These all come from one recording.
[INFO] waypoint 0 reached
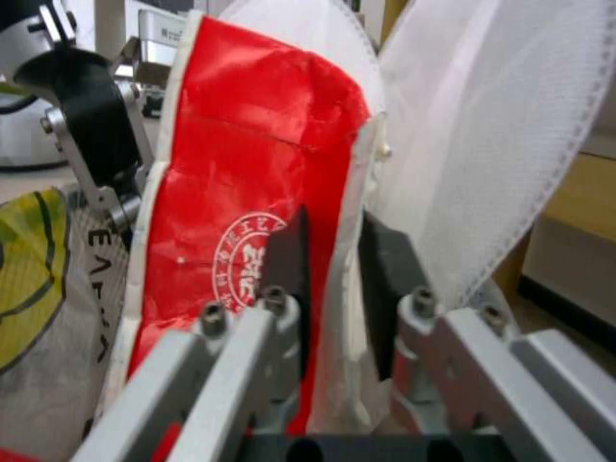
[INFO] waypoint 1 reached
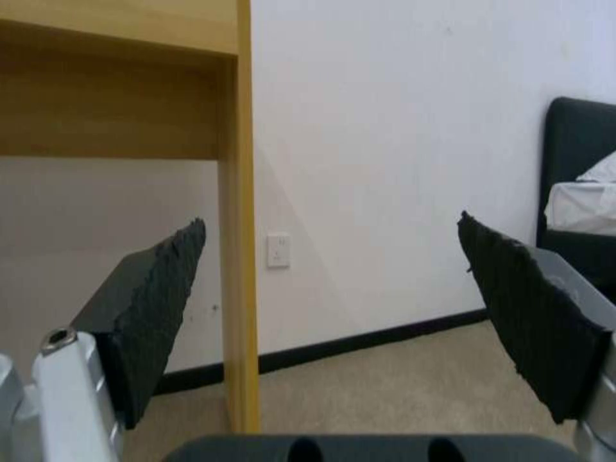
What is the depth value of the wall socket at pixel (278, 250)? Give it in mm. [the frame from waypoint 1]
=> Roughly 1125 millimetres.
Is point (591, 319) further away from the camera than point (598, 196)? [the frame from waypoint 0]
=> Yes
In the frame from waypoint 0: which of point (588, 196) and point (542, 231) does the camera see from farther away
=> Point (542, 231) is the more distant one.
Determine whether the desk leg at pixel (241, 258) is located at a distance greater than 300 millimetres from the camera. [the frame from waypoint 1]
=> Yes
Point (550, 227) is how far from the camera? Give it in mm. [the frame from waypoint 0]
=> 972 millimetres, roughly.
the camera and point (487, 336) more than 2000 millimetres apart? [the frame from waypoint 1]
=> No
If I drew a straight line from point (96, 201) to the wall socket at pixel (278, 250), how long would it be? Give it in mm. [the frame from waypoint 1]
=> I get 568 millimetres.
